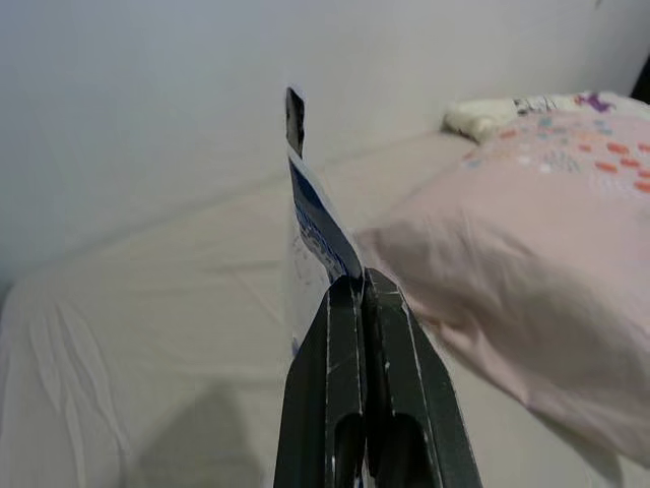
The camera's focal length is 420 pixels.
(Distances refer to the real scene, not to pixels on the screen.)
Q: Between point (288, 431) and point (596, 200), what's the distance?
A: 24.8 inches
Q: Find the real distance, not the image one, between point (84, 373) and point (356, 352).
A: 25.5 inches
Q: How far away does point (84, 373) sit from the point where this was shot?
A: 23.3 inches
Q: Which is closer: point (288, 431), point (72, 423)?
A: point (288, 431)
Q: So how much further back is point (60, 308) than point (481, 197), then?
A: 4.3 inches
